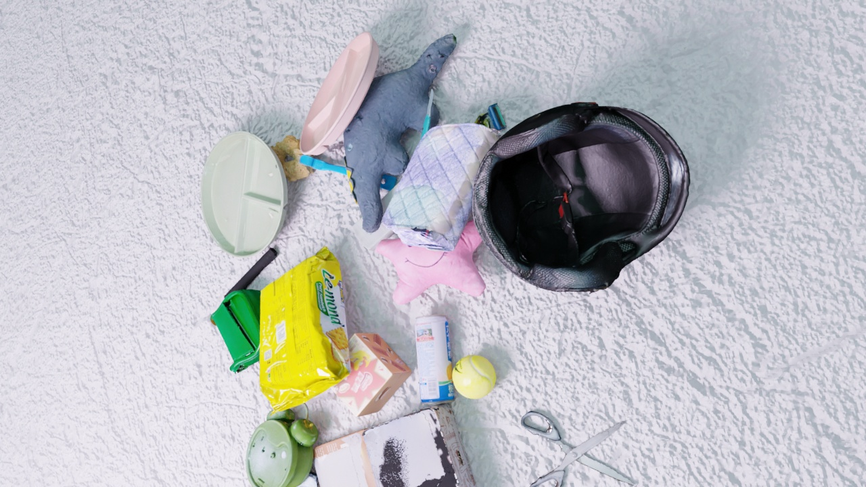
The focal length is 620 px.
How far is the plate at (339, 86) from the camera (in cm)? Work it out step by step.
Edges: (369, 33), (308, 155)
True span parallel to the image plane: about 23.0 cm
Span in pixels = sqrt((369 - 308)^2 + (155 - 33)^2) = 136 px
Depth = focal length * true span / span in pixels = 620 * 23.0 / 136 = 104.9 cm
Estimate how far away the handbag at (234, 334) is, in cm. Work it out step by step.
Edges: (235, 290), (234, 372)
True span parallel to the image plane: about 14.6 cm
Span in pixels = sqrt((235 - 234)^2 + (372 - 290)^2) = 82 px
Depth = focal length * true span / span in pixels = 620 * 14.6 / 82 = 110.4 cm
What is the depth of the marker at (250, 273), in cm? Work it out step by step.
Edges: (271, 247), (224, 296)
True span parallel to the image plane: about 12.5 cm
Span in pixels = sqrt((271 - 224)^2 + (296 - 247)^2) = 68 px
Depth = focal length * true span / span in pixels = 620 * 12.5 / 68 = 114.0 cm
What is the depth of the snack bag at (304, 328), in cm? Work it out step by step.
Edges: (296, 265), (308, 401)
True span parallel to the image plane: about 22.1 cm
Span in pixels = sqrt((308 - 296)^2 + (401 - 265)^2) = 137 px
Depth = focal length * true span / span in pixels = 620 * 22.1 / 137 = 100.0 cm
